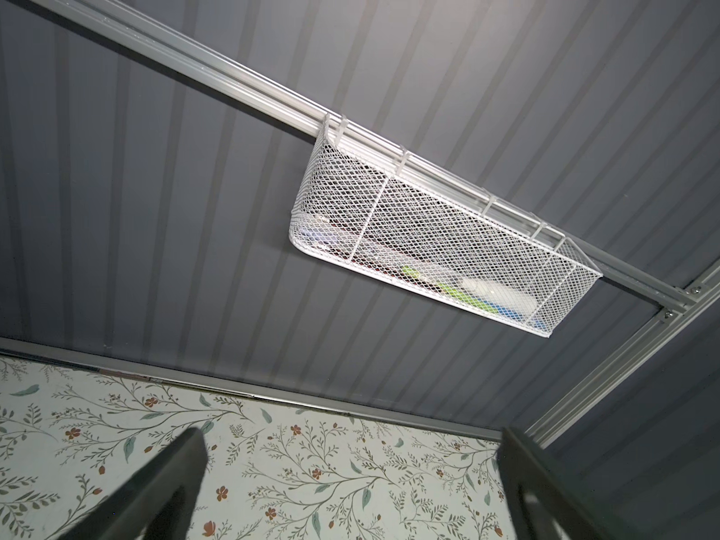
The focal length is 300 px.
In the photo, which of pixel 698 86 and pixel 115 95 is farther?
pixel 698 86

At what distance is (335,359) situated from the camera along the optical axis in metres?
0.59

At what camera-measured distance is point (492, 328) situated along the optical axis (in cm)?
60.8

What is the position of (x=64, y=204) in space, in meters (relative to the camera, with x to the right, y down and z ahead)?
(-0.382, -0.080, 0.375)

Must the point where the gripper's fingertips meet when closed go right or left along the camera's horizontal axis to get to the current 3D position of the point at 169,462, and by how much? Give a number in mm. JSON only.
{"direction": "left", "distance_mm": 46}

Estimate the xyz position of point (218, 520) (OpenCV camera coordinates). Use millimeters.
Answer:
(-187, 311, 393)

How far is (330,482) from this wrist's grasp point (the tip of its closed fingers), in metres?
0.49

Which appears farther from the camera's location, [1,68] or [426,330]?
[426,330]

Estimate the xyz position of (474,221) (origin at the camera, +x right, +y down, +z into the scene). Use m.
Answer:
(0.128, -0.051, 0.343)

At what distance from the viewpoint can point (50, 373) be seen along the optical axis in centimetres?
43.2

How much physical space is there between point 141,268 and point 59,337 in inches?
7.97

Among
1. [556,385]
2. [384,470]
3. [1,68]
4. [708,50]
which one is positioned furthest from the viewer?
[556,385]

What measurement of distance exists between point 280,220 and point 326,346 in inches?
9.85

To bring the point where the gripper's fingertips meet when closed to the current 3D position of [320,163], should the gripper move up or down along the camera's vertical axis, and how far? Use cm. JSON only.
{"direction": "up", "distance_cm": 15.8}

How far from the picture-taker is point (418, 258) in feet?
1.20

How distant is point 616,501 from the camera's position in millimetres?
646

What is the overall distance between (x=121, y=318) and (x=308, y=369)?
0.33 m

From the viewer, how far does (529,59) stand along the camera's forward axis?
1.217ft

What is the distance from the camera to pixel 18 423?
37.4 centimetres

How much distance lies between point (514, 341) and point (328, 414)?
1.326ft

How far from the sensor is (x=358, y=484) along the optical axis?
20.23 inches

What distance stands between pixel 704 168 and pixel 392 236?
1.730 feet

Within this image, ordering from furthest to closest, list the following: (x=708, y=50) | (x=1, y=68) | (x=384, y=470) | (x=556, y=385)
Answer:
(x=556, y=385) > (x=384, y=470) > (x=708, y=50) > (x=1, y=68)

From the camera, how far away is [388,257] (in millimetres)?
348

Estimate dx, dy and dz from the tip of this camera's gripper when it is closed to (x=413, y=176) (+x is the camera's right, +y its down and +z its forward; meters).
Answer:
(0.073, -0.165, 0.303)

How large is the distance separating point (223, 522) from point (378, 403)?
1.209 feet
